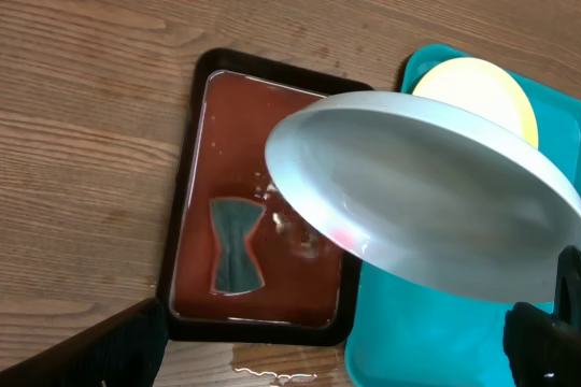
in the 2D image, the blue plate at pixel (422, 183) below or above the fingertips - Above
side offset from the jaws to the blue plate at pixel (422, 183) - Right by 5.0 centimeters
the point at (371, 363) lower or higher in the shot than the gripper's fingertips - Lower
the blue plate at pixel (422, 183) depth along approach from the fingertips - 11.7 centimeters
